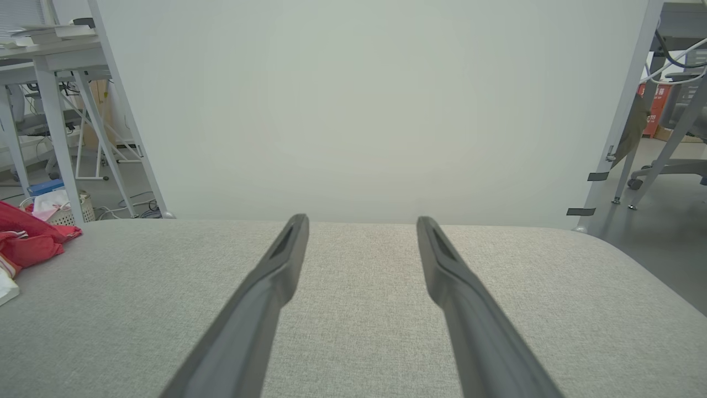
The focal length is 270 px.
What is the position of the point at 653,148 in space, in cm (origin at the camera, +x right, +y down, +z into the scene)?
(231.3, -38.8, 196.2)

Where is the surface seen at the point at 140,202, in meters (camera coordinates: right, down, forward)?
(-1.237, 0.019, 1.554)

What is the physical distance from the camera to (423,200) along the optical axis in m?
0.696

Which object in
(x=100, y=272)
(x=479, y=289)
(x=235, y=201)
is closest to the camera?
(x=479, y=289)

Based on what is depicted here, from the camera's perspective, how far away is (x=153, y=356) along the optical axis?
0.836 ft

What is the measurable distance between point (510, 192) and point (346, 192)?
407 mm

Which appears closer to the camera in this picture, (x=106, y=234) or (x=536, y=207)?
(x=106, y=234)

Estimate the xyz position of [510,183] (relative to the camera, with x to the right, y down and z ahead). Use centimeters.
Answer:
(38.1, -3.7, 64.4)

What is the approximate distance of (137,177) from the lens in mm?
2010

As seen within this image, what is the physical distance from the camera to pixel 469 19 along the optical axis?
0.512 m

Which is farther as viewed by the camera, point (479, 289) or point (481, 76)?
point (481, 76)

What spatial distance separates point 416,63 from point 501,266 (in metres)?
0.429

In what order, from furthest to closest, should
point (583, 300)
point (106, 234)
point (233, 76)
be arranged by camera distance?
point (233, 76), point (106, 234), point (583, 300)

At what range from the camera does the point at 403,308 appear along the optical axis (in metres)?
0.296

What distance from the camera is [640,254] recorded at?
99.8 centimetres

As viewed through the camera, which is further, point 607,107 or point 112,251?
point 607,107

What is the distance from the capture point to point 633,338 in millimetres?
255

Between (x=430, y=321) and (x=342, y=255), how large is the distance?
15.5 centimetres

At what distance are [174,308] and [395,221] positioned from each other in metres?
0.537

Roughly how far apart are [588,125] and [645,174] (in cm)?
130.1

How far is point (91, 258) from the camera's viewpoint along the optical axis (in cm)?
41.0

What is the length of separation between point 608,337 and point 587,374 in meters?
0.061

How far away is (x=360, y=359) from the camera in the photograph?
246 millimetres
